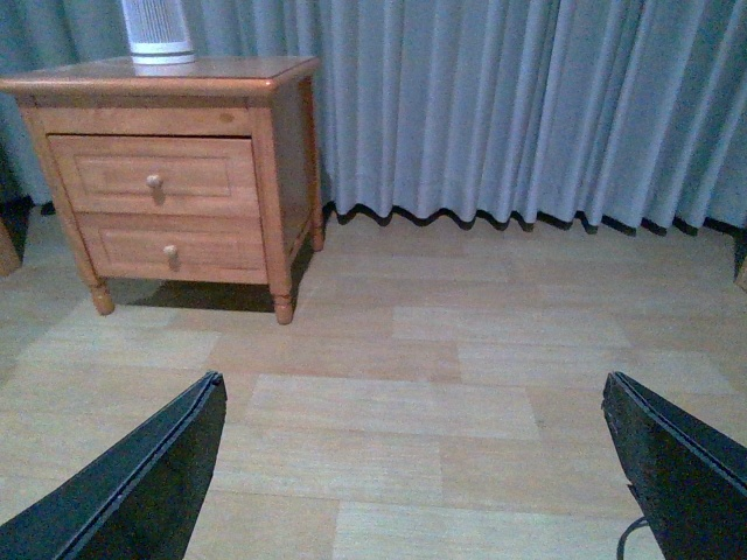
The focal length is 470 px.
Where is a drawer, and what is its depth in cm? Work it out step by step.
Location: (112, 174)
Edge pixels: (60, 172), (255, 178)
Apparent size = √((255 − 60)² + (178 − 172)²) = 195 px
Physical size ≈ 36.7 cm
Distance from the camera = focal length × physical size ÷ apparent size = 470 × 36.7 ÷ 195 = 88.5 cm
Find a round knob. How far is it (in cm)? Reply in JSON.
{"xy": [154, 181], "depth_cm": 83.7}
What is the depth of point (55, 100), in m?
0.784
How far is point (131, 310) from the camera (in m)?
1.061
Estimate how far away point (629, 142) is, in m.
1.220
